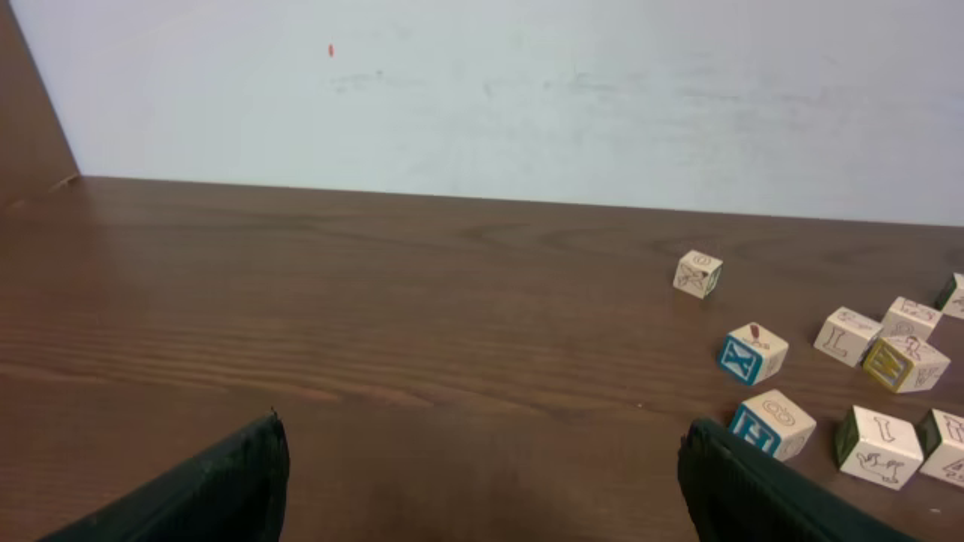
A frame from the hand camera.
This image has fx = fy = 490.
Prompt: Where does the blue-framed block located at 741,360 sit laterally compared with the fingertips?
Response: 18.4 cm to the right

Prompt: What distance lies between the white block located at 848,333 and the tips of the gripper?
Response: Roughly 38.6 cm

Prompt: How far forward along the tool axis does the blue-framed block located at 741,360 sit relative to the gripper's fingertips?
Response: Roughly 21.5 cm

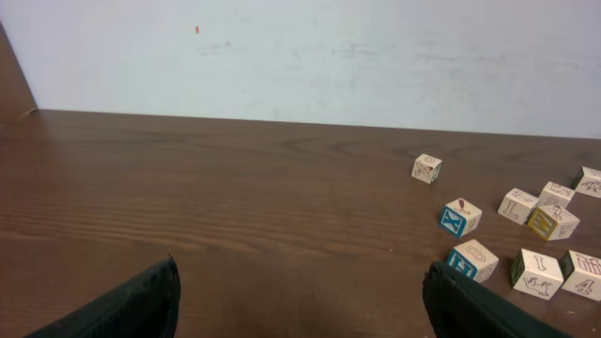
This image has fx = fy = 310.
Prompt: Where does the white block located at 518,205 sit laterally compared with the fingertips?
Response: 26.6 cm to the right

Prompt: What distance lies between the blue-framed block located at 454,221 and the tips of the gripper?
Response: Roughly 31.1 cm

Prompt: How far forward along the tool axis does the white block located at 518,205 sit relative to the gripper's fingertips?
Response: Roughly 24.4 cm

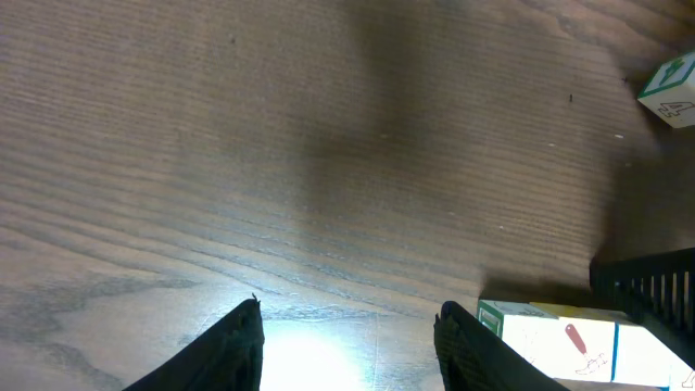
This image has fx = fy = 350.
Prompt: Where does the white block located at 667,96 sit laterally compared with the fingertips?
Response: 18.0 cm to the right

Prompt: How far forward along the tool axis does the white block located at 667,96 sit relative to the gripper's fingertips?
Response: Roughly 13.2 cm

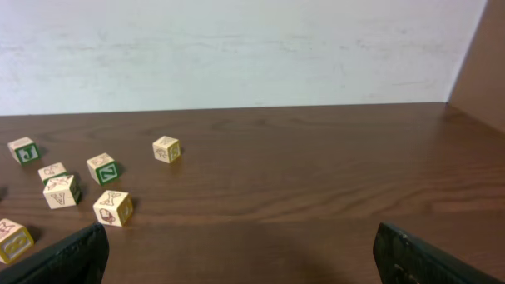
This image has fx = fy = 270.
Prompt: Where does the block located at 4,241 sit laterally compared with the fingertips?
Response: 23.4 cm to the left

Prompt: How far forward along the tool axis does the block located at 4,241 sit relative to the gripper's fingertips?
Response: Roughly 13.3 cm

